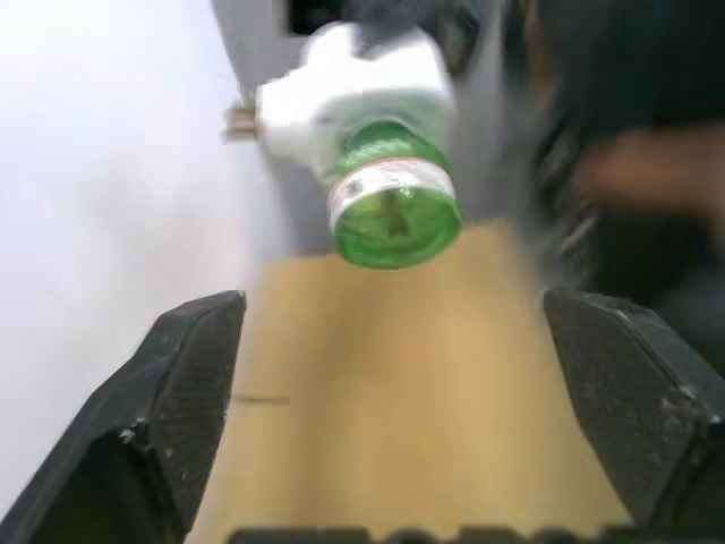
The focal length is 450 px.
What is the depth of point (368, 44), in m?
0.15
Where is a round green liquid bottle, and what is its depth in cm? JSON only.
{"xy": [391, 203], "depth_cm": 13.1}
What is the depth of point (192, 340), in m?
0.07
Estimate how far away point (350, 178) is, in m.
0.13
